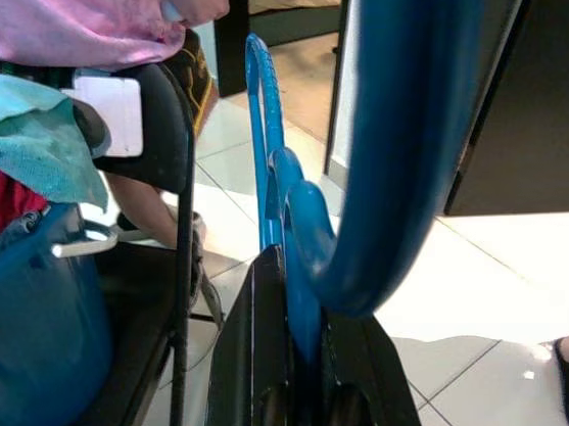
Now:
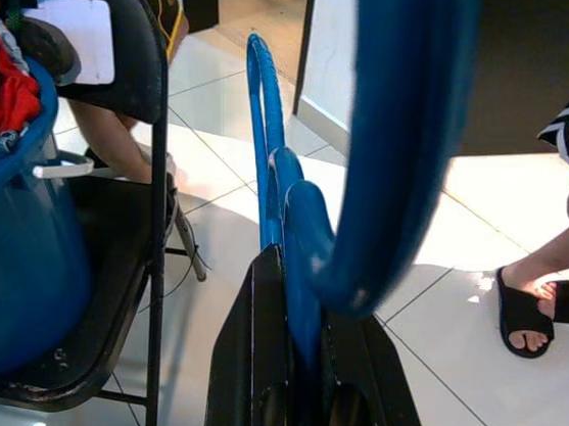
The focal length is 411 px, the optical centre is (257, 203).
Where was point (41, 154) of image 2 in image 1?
[63, 231]
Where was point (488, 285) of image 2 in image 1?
[545, 359]
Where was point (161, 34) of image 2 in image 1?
[190, 106]
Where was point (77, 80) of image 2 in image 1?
[107, 153]
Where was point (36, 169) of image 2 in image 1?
[55, 248]
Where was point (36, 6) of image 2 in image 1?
[72, 87]
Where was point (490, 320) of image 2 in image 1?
[550, 399]
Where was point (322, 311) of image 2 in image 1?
on the gripper
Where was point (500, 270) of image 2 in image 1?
[557, 342]
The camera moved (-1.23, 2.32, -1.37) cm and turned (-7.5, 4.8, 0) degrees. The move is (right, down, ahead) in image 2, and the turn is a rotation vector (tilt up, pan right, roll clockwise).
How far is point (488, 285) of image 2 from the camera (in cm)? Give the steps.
Match in image 1: (545, 359)
Lens distortion: small
With the camera's turn undone = (545, 359) rotated by (7.5, -4.8, 0) degrees = (487, 294)
Parallax in y = 294 − 285 = 9 px, too small to triangulate
Estimated depth ≈ 104.2 cm
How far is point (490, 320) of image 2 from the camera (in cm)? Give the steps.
Match in image 1: (550, 399)
Lens distortion: small
With the camera's turn undone = (550, 399) rotated by (7.5, -4.8, 0) degrees = (488, 328)
Parallax in y = 328 − 320 = 8 px, too small to triangulate
Estimated depth ≈ 97.3 cm
